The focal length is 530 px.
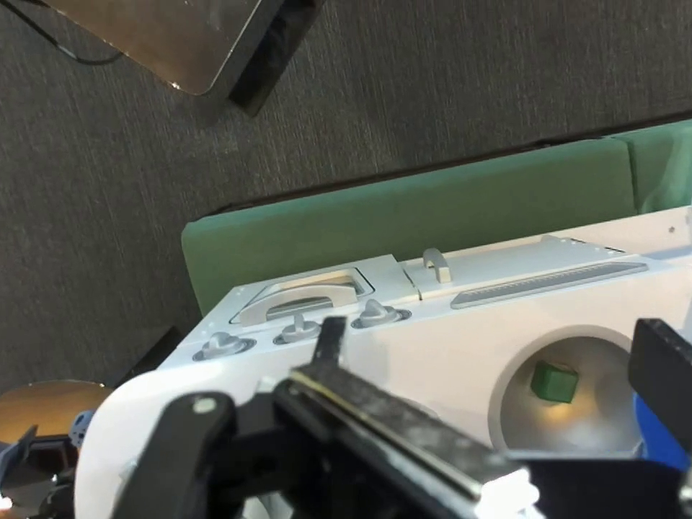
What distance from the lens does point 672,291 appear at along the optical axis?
43.0 centimetres

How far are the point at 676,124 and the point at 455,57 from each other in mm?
503

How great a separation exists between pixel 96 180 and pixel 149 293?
0.905ft

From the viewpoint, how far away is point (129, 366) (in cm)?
132.3

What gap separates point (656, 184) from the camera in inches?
31.43

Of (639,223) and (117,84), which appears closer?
(639,223)

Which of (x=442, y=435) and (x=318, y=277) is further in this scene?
(x=318, y=277)

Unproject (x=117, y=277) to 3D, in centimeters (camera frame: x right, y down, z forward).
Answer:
(-52.6, 4.1, 127.9)

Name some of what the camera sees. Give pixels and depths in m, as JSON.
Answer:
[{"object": "small green block", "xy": [554, 383], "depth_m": 0.464}]

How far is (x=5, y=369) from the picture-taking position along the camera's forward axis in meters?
1.339

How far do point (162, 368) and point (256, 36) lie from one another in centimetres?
88.7

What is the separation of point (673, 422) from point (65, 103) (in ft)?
4.345

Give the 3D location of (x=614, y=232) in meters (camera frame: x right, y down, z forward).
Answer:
(0.392, -0.040, 0.741)

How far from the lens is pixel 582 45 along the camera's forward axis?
113.1cm

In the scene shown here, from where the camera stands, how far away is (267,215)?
2.671 ft

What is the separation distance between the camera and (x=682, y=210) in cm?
73.8

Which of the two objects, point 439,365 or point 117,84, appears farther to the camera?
point 117,84

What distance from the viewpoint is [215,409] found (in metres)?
0.099
